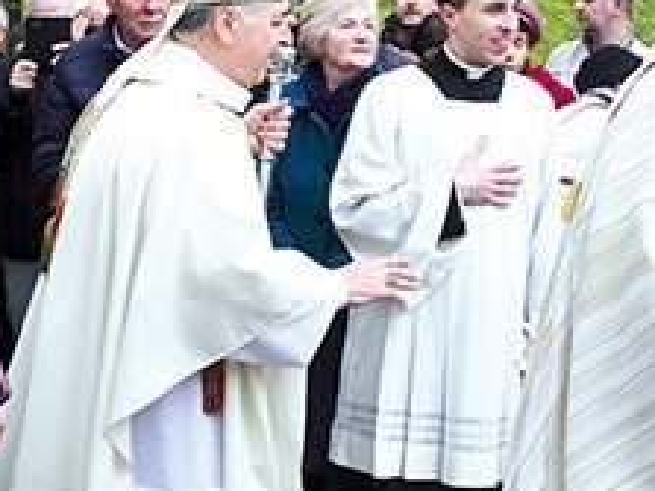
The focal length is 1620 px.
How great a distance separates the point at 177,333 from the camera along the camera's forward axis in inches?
156

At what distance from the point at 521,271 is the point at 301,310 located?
1511 mm

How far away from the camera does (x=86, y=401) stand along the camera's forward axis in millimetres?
4133

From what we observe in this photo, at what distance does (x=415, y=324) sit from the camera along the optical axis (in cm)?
519

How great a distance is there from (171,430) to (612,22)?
145 inches

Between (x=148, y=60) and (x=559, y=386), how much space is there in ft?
5.37

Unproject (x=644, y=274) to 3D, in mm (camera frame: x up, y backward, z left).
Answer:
(-51, -2838, -555)

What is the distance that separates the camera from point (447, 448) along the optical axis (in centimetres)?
514

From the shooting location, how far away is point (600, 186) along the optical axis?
298cm

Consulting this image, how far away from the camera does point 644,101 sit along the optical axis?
2971mm

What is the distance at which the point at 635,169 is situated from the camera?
2908 mm

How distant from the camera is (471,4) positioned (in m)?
5.16

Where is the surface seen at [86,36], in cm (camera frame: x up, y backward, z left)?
(83, -644, 96)

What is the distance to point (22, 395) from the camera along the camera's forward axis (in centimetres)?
434

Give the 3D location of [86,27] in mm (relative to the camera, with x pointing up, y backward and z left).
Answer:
(992, -7342, 1099)

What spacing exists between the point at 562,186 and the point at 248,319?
2.09 meters
